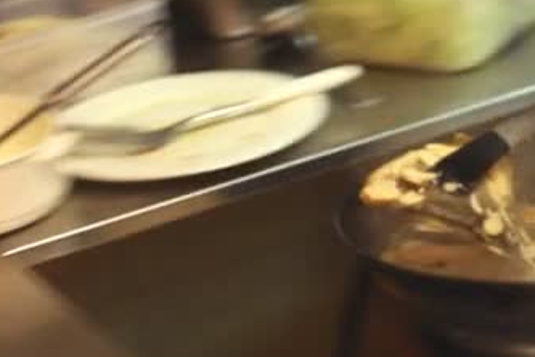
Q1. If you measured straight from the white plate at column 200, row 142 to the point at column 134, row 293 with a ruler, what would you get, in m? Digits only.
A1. 0.15

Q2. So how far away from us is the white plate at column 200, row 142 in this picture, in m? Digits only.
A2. 1.81

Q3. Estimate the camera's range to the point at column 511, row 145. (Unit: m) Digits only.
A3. 1.77

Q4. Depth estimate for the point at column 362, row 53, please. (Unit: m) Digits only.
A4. 1.99

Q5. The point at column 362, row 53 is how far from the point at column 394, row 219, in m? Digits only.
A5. 0.28

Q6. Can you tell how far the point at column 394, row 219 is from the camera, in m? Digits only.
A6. 1.77

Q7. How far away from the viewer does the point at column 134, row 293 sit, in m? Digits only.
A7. 1.85

